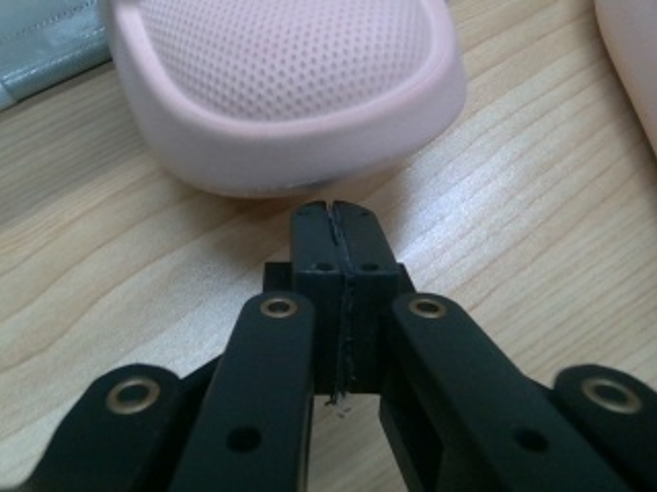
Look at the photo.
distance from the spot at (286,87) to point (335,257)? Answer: 3.7 cm
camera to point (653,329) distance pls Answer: 12.7 cm
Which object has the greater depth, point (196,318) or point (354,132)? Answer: point (196,318)
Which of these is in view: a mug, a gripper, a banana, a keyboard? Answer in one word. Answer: Gripper
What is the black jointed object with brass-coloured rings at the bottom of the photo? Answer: It is a gripper with its two fingers closed together.
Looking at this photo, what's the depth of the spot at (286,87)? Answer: 9.1 cm
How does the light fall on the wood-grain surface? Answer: The light leaves a soft, pale shine on part of the surface near the middle of the photo.
